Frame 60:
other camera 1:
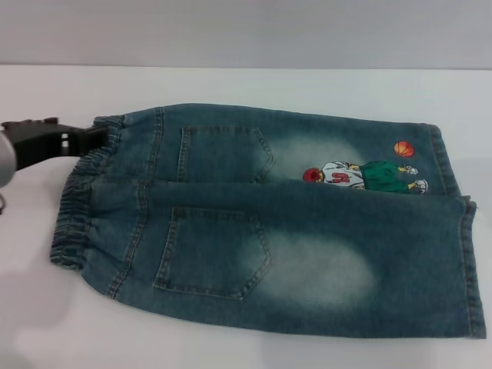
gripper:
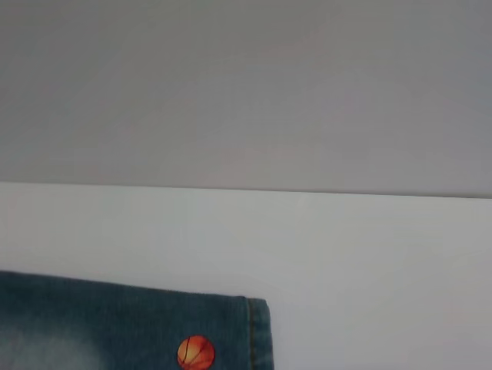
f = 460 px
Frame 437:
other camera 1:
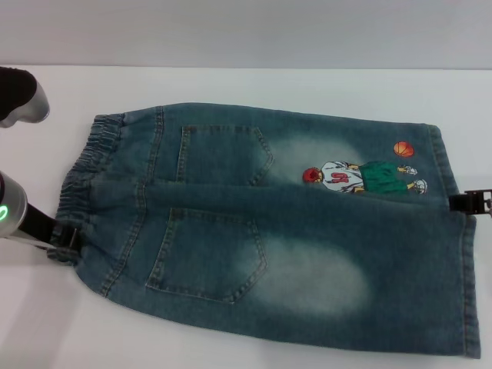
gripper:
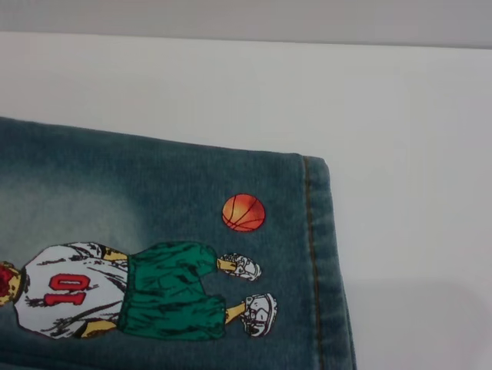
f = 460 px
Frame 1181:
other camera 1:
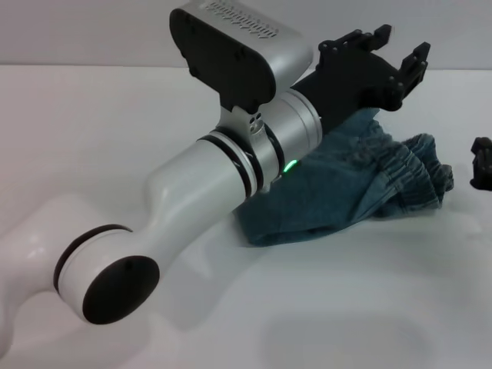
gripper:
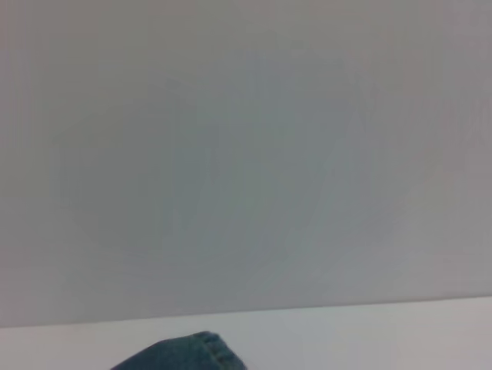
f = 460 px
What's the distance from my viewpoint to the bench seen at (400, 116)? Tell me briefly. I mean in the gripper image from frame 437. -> Roughly 35.7 centimetres from the viewpoint.
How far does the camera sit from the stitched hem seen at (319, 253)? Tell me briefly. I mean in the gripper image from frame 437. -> Estimated at 27.6 centimetres.
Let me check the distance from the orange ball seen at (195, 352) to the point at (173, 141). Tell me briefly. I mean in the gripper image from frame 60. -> I'd say 18.2 centimetres.
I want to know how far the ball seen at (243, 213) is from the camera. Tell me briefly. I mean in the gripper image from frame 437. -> Roughly 29.1 centimetres.
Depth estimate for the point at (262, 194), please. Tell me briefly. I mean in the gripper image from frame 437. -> It's about 29.9 centimetres away.
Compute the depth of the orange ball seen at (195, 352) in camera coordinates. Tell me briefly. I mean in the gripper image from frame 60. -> It's roughly 34.0 centimetres from the lens.
